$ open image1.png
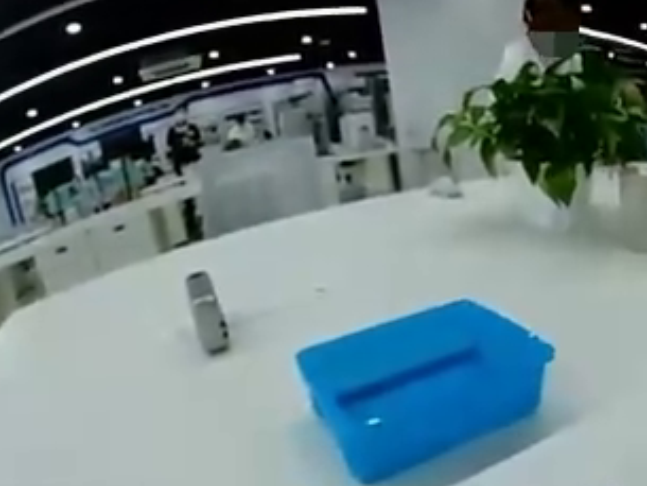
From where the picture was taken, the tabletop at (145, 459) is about 0.33 m away.
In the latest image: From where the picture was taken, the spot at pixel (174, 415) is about 0.39 m away.
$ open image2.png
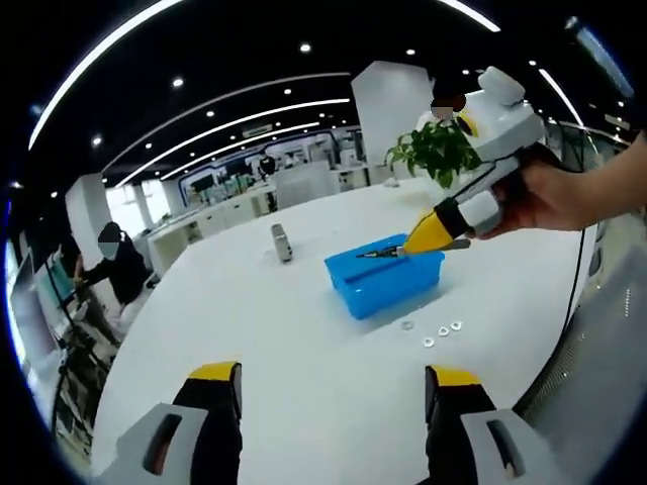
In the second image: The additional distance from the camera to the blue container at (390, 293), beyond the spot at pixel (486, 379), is 0.13 m.
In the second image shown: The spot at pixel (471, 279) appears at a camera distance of 0.32 m.
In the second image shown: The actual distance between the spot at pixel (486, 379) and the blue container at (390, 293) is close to 0.18 m.
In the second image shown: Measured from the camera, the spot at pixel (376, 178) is 3.33 m away.
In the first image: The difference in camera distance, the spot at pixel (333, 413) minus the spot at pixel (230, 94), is -4.73 m.
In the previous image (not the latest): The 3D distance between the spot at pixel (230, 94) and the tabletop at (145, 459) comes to 5.14 m.
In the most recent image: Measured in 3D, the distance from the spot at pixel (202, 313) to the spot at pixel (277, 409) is 0.31 m.
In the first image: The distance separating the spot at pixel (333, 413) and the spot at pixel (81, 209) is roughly 5.03 m.
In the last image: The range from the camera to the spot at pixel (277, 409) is 0.19 m.
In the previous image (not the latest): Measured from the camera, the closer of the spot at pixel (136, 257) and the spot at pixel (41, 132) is the spot at pixel (136, 257).
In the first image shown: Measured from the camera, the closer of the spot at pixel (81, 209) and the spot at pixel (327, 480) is the spot at pixel (327, 480).
